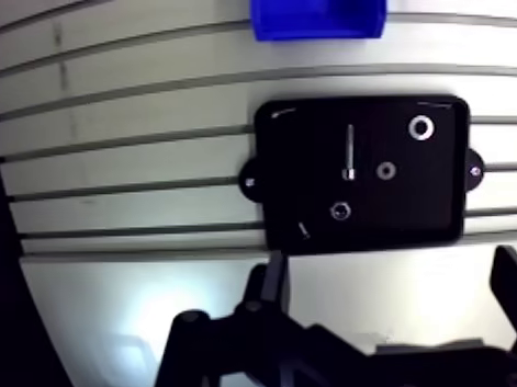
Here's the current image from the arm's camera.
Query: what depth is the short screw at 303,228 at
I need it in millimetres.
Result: Its depth is about 420 mm.
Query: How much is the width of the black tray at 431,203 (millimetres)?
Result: I'd put it at 152 mm.
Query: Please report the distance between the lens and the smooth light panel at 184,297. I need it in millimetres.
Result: Roughly 450 mm from the viewpoint.
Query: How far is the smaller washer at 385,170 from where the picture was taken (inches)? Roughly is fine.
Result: The camera is 16 in from the smaller washer at 385,170.
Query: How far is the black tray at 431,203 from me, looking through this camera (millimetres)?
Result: Around 415 mm.
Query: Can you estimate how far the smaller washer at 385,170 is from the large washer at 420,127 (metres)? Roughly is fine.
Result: Best guess: 0.05 m.
